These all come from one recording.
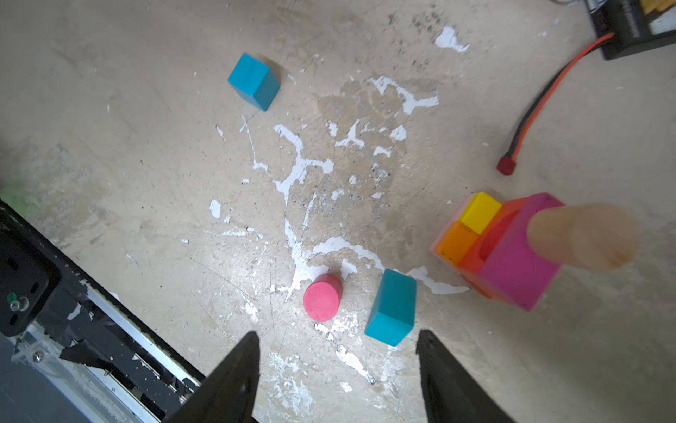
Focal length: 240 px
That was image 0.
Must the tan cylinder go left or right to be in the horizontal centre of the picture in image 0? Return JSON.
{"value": "left"}
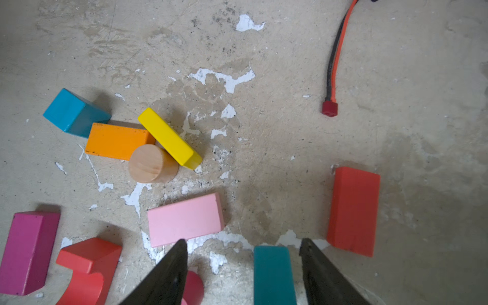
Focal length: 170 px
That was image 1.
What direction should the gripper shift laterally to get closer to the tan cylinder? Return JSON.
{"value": "left"}
